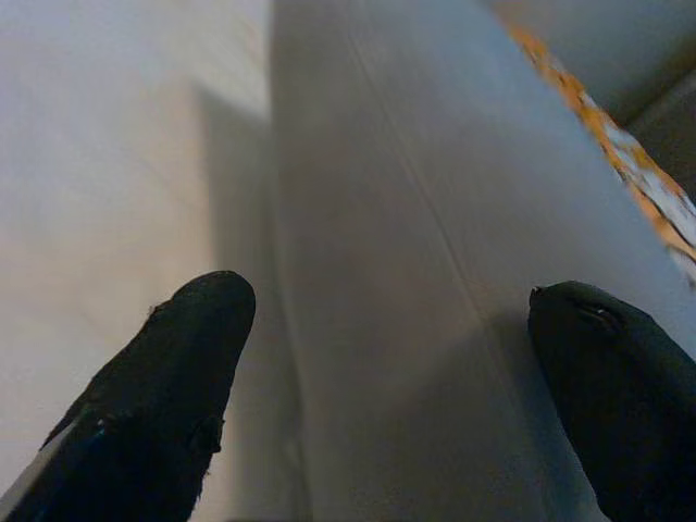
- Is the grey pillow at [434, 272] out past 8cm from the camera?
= Yes
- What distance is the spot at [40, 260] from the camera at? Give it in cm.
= 21.0
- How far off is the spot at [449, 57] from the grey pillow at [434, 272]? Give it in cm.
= 10.4
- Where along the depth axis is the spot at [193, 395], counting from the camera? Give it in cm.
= 6.8
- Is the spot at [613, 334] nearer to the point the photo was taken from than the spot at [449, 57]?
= Yes
